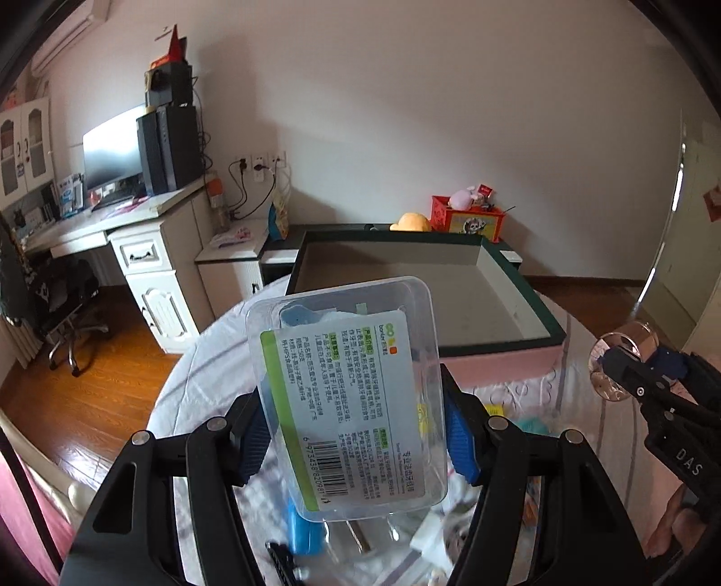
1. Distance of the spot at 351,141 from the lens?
1.126 metres
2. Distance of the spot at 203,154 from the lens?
1.076 metres
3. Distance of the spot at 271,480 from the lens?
0.166 metres
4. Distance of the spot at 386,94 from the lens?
1.002 metres
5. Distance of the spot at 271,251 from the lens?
1.111 metres
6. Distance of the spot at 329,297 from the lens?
0.081 metres
